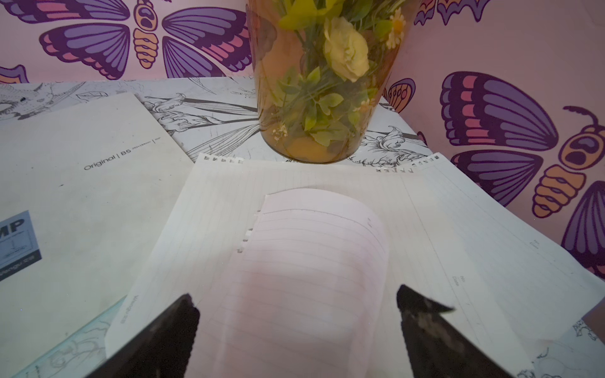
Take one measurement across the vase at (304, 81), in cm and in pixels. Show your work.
Actual size ~ 13.2 cm
Edges: (255, 81), (386, 81)
Size in pixels = 386 - 255 = 131 px
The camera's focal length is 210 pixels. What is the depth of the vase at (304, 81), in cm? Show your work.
Depth = focal length * actual size / size in pixels = 210 * 13.2 / 131 = 21.2 cm
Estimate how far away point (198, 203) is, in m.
0.209
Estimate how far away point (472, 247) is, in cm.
20.4
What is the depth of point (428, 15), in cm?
31.6
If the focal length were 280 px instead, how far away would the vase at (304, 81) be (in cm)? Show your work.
Depth = focal length * actual size / size in pixels = 280 * 13.2 / 131 = 28.2 cm
